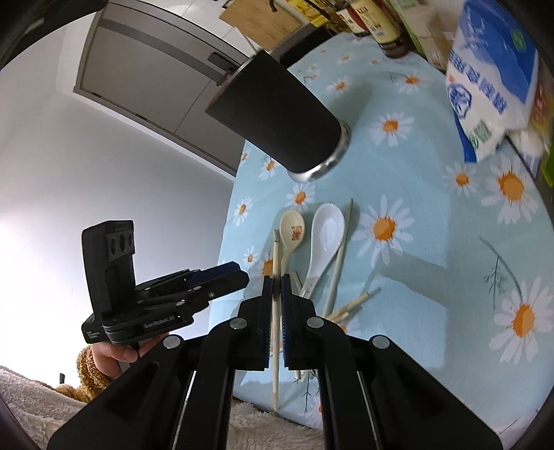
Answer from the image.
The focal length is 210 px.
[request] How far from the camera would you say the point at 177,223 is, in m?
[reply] 1.425 m
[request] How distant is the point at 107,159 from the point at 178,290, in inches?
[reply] 59.4 in
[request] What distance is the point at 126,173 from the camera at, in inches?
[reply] 47.5 in
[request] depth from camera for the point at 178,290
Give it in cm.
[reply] 21.4 cm
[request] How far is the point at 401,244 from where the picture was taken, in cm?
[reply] 15.8 cm
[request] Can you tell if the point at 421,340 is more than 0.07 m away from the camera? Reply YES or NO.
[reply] YES
